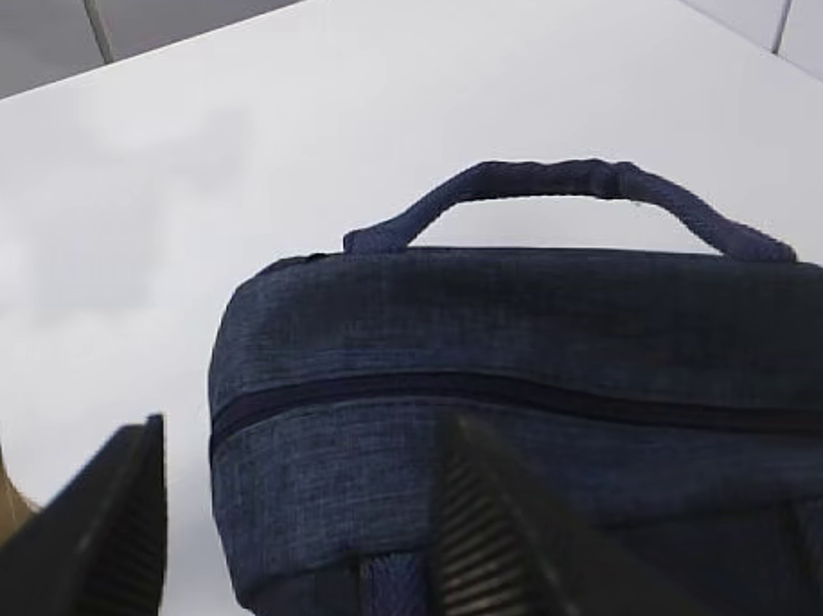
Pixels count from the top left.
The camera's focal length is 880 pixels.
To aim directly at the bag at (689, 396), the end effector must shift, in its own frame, down.
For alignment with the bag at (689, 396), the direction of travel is right.
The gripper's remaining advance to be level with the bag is 4.5 inches.
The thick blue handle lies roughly 10.1 inches from the fingertips.
